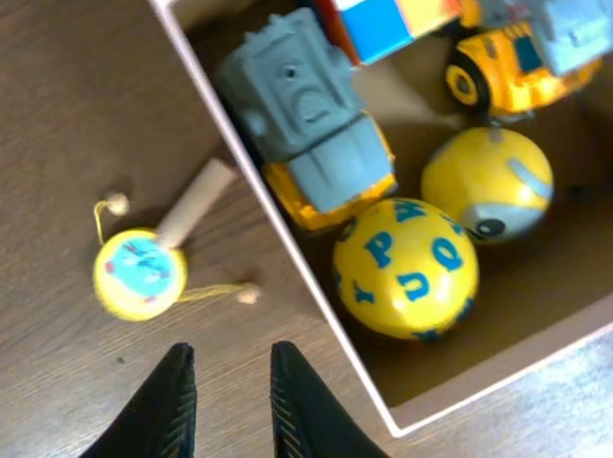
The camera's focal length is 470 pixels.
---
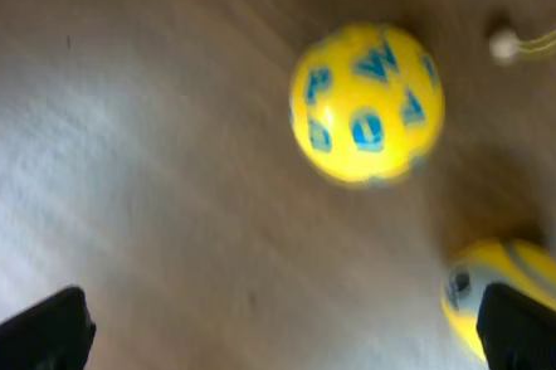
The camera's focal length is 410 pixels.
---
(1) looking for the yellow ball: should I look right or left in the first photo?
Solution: Right
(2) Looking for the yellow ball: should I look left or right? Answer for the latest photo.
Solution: Right
